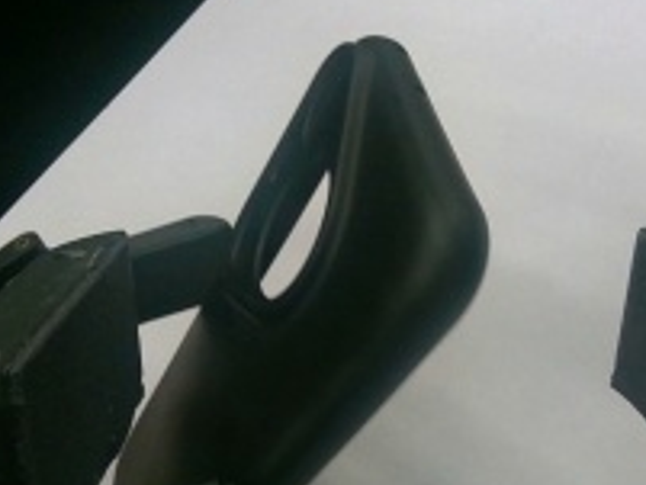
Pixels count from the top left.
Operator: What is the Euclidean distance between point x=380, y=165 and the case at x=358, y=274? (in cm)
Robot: 1.8 cm
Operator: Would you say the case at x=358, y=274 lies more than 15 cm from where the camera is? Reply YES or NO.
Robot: NO
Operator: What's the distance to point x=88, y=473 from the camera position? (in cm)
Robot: 8.3 cm
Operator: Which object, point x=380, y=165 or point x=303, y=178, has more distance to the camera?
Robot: Point x=303, y=178
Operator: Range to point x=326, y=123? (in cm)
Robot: 14.2 cm
